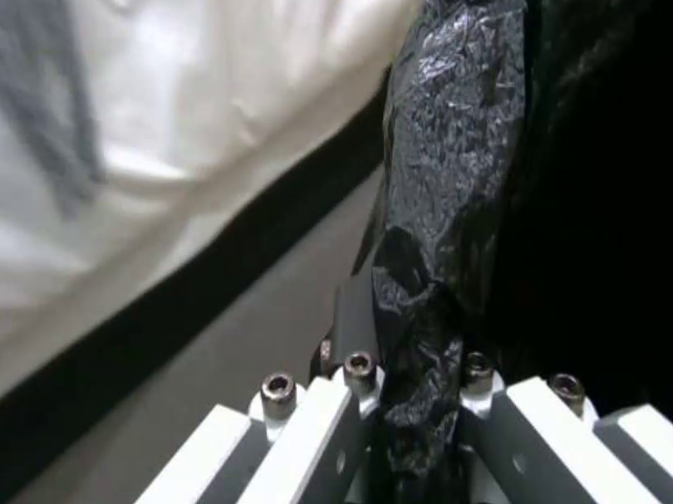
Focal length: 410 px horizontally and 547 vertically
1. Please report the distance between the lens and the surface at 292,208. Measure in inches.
19.1
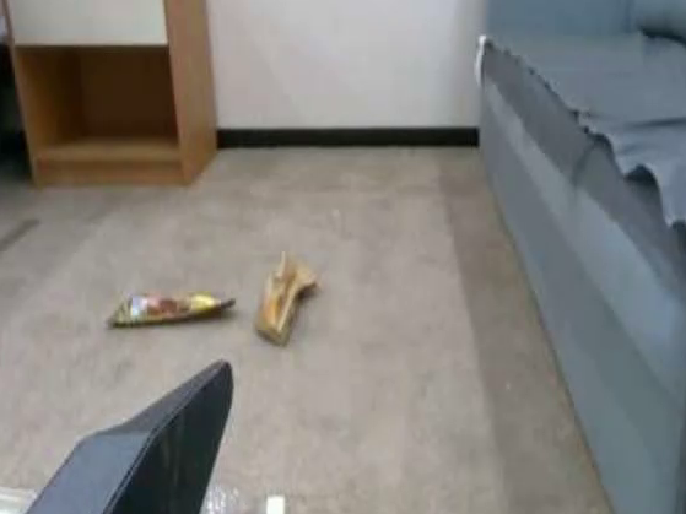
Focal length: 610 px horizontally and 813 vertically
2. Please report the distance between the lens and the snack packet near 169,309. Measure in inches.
42.5
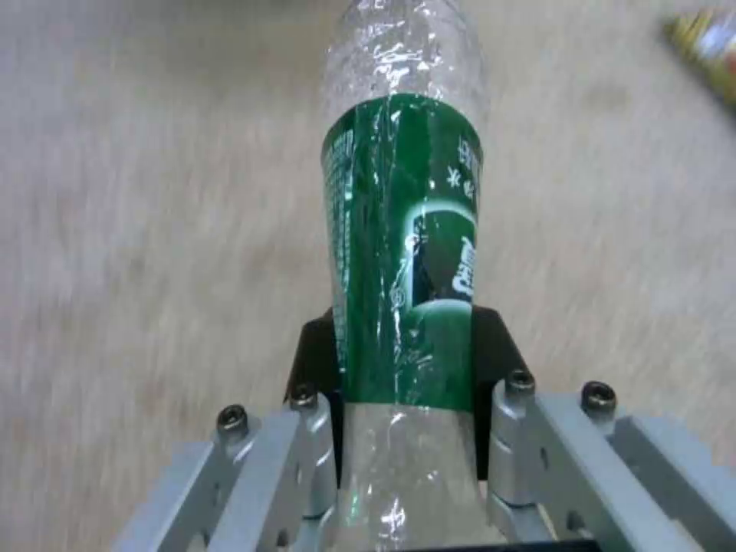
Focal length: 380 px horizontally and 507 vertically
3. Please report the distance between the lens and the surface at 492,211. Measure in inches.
9.7
